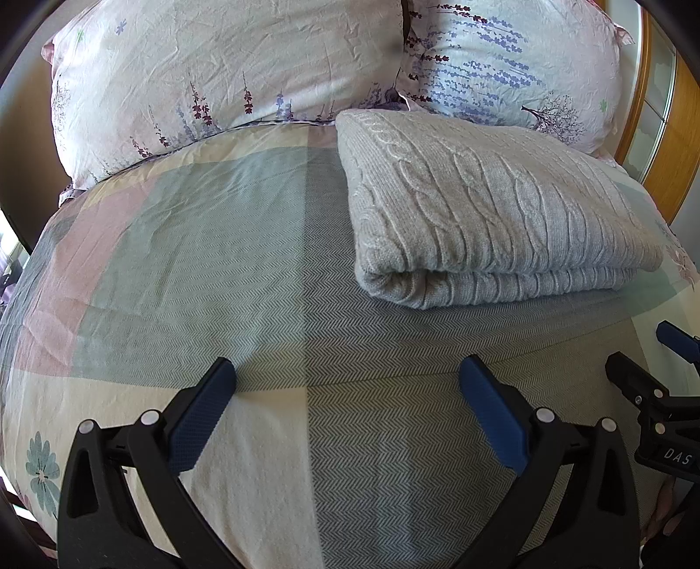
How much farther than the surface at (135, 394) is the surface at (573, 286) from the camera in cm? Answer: My estimate is 2.3 cm.
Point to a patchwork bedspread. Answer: (197, 263)
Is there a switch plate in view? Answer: No
